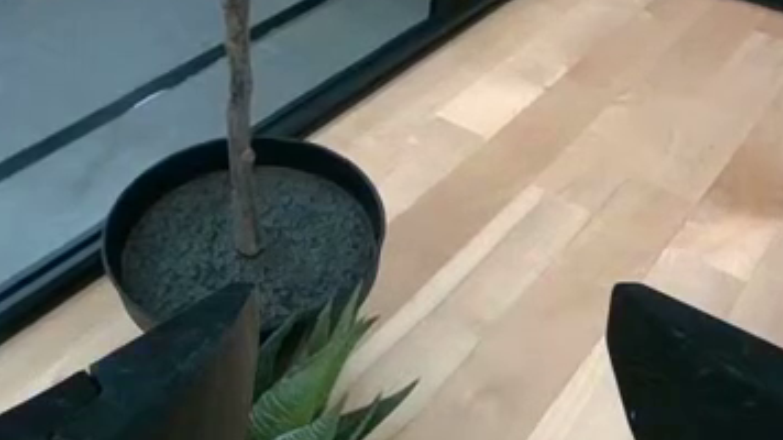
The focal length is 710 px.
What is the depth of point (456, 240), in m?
0.438
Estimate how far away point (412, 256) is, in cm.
42.8
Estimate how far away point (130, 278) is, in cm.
30.4
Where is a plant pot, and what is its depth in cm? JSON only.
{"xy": [172, 260], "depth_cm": 31.2}
